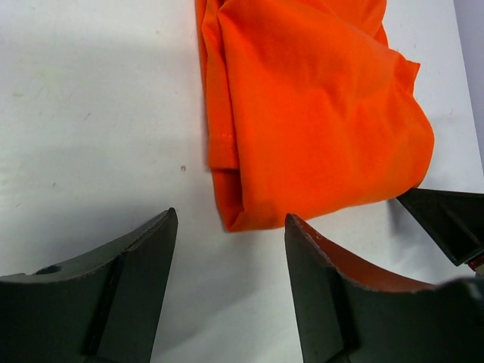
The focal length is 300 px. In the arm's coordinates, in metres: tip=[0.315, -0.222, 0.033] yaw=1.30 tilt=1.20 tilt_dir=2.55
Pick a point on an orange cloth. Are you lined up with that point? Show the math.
Orange cloth: pixel (320, 130)
Going straight down, the gripper lands at: (204, 221)
Offset right in the image ~ 0.069 m
Offset up in the image ~ 0.063 m
Image right, in the arm's axes = (cos(yaw), sin(yaw)) = (cos(1.30), sin(1.30)) = (0.267, 0.964)
Image up, in the arm's axes = (-sin(yaw), cos(yaw)) = (-0.964, 0.267)
Move = offset right * image right + offset up * image up = 0.069 * (0.267, 0.964) + 0.063 * (-0.964, 0.267) = (-0.042, 0.083) m
Target = tip + move = (0.315, -0.222) + (-0.042, 0.083) = (0.273, -0.139) m
Length of the move = sqrt((-0.042)**2 + 0.083**2) = 0.093 m
Lined up (within 0.02 m)? 0.093 >= 0.02, so no
